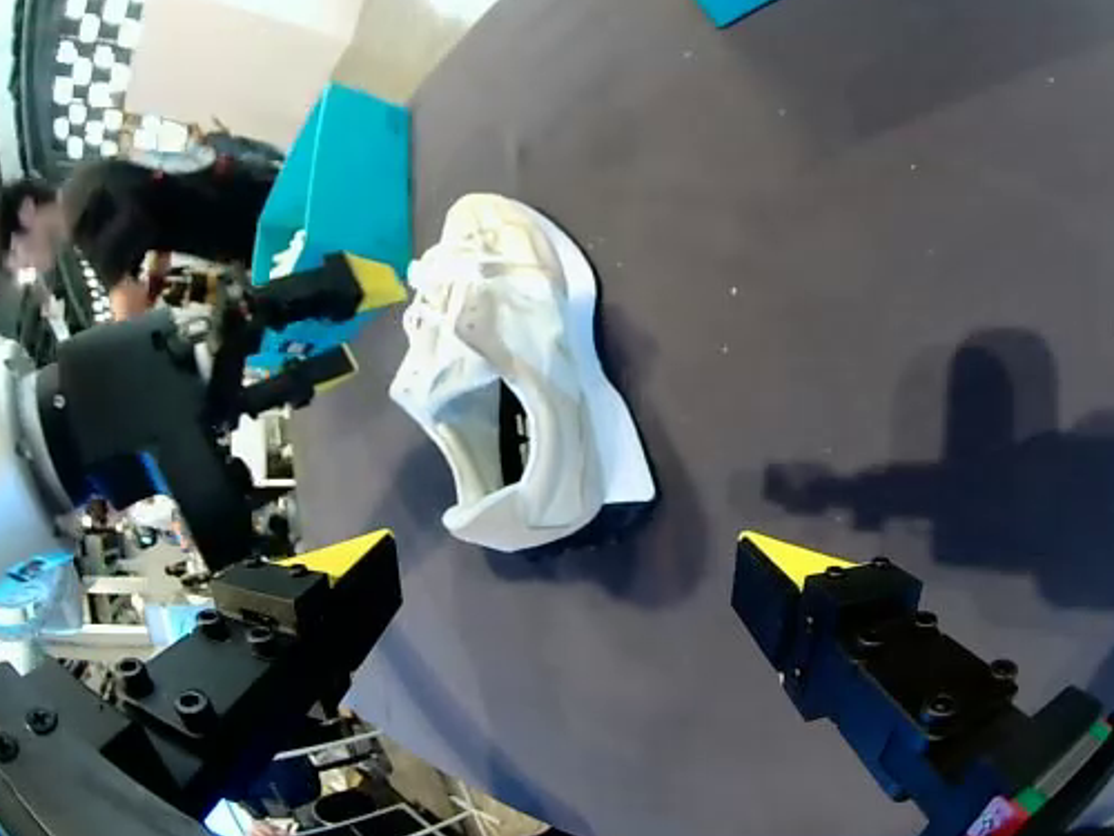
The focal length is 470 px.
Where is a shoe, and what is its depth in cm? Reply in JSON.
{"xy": [518, 391], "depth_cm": 25.5}
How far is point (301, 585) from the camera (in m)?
0.068
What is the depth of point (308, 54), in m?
4.007
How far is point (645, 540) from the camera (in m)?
0.288
